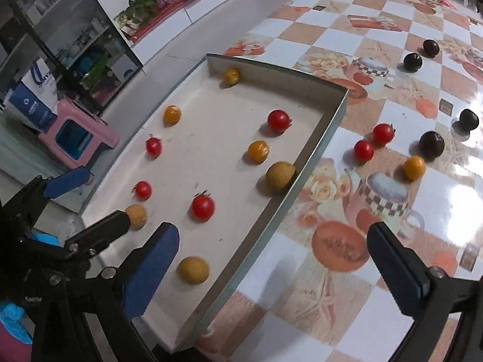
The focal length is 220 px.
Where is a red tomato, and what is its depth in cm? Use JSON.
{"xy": [203, 205], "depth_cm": 19.0}
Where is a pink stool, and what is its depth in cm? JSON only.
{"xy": [84, 134], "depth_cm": 105.1}
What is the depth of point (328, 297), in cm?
15.5
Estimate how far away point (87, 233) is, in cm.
10.0
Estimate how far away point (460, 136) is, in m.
0.189
